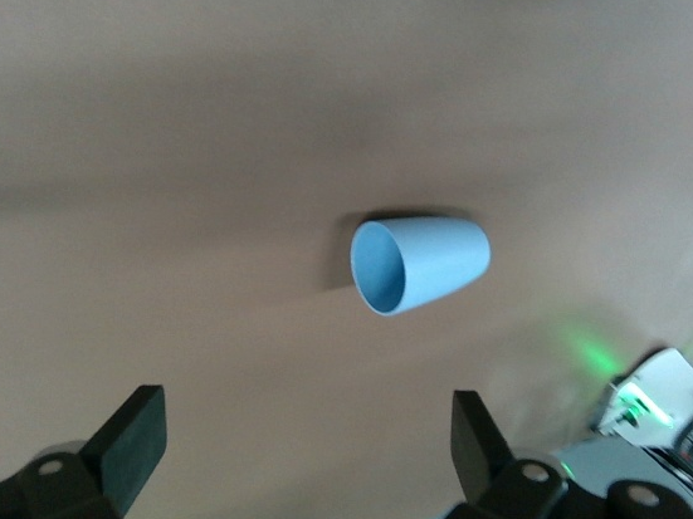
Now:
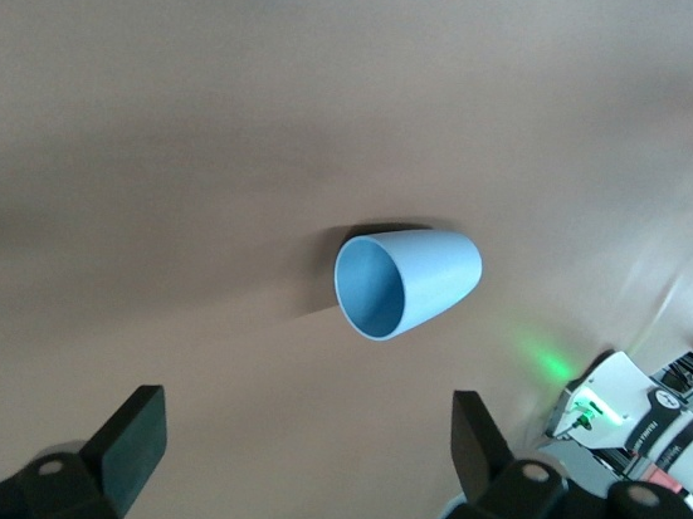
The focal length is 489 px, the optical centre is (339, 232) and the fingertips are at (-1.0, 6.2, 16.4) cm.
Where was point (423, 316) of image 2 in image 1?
[426, 296]
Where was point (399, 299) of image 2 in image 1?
[401, 280]
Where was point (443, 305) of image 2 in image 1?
[448, 288]
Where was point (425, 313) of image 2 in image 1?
[429, 294]
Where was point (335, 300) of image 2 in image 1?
[351, 279]
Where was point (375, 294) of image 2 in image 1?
[386, 275]
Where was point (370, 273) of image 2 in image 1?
[384, 255]
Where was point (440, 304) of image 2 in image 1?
[445, 287]
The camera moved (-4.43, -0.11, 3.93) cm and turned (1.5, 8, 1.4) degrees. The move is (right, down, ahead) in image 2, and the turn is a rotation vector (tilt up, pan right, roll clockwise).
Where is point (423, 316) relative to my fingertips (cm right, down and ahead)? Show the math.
Same point in image 1: (426, 296)
Lens distortion: small
With the camera's turn undone = (426, 296) rotated by (-1.5, -8, -1.4) degrees = (359, 307)
Parallax in x = 359 - 423 = -64 px
Pixels from centre = 359 - 339 = 20 px
Depth = (focal length * move right - pixels from centre * move ahead) / parallax = (489 * (-4.43) - 20 * 3.93) / (-64) = (-2166.27 - 78.6) / (-64) = -2244.87 / (-64) = 35.1 cm
Right of the camera = (x - centre x) * depth / focal length = (423 - 339) * 35.1 / 489 = 6.0 cm
Down from the camera = (y - centre y) * depth / focal length = (316 - 232) * 35.1 / 489 = 6.0 cm
Offset = (right, down, depth) - fingertips = (6.0, 6.0, 35.1) - (-1.0, 6.2, 16.4) = (7.0, -0.2, 18.7) cm
Between the fingers? no
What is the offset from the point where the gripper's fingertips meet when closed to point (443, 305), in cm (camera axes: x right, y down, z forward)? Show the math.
Same point in image 1: (448, 288)
Lens distortion: small
With the camera's turn undone = (448, 288) rotated by (-1.5, -8, -1.4) degrees = (380, 298)
Parallax in x = 380 - 443 = -63 px
Pixels from centre = 380 - 339 = 41 px
Depth = (focal length * move right - pixels from centre * move ahead) / parallax = (489 * (-4.43) - 41 * 3.93) / (-63) = (-2166.27 - 161.13) / (-63) = -2327.4 / (-63) = 36.9 cm
Right of the camera = (x - centre x) * depth / focal length = (443 - 339) * 36.9 / 489 = 7.8 cm
Down from the camera = (y - centre y) * depth / focal length = (305 - 232) * 36.9 / 489 = 5.5 cm
Offset = (right, down, depth) - fingertips = (7.8, 5.5, 36.9) - (-1.0, 6.2, 16.4) = (8.8, -0.7, 20.5) cm
Between the fingers? no
